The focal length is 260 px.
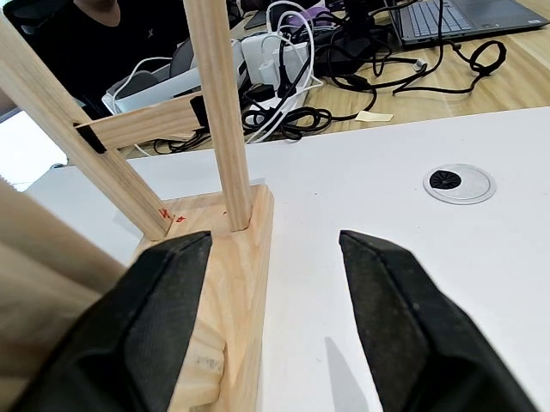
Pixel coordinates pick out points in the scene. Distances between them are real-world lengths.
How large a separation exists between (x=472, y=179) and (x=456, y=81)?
0.801 ft

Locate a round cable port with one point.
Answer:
[459,183]

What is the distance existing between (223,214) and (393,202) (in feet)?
0.556

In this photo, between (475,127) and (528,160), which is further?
(475,127)

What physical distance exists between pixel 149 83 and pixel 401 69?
1.726 feet

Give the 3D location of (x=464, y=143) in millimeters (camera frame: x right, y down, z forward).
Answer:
(208, -86, 287)

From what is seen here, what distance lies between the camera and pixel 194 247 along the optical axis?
87 millimetres

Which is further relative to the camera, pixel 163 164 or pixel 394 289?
pixel 163 164

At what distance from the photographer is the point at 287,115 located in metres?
0.404

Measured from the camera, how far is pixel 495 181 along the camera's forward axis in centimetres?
24.2

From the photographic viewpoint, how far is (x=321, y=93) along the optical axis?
1.619 ft

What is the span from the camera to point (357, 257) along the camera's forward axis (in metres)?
0.085

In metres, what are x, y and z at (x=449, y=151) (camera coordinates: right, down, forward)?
(0.191, -0.077, 0.285)

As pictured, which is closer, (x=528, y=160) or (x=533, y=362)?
(x=533, y=362)

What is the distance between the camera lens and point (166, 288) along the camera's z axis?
0.221 ft

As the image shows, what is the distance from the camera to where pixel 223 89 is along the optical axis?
0.177 metres

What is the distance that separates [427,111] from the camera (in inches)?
14.32

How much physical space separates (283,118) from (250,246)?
0.236 metres
